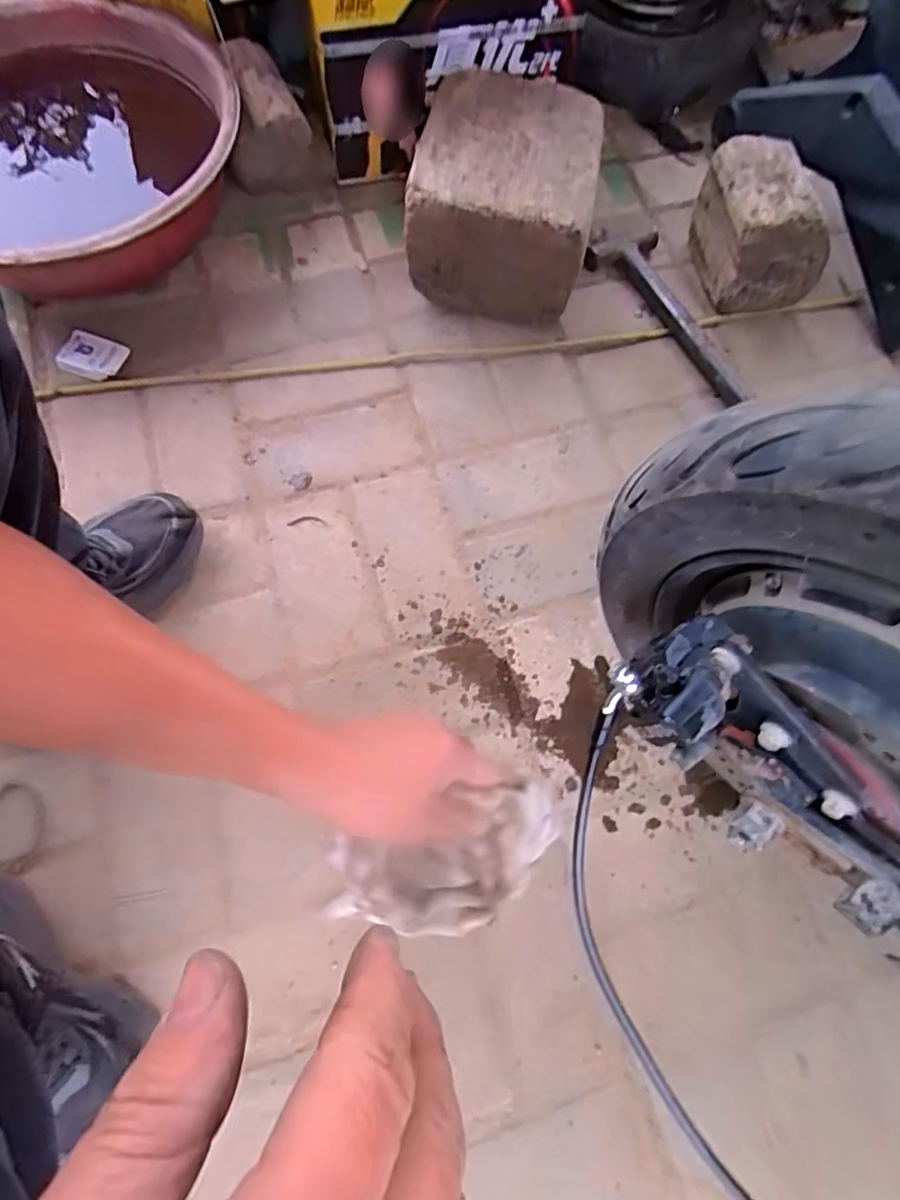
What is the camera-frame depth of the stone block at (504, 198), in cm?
66.3
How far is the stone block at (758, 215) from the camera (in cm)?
67.7
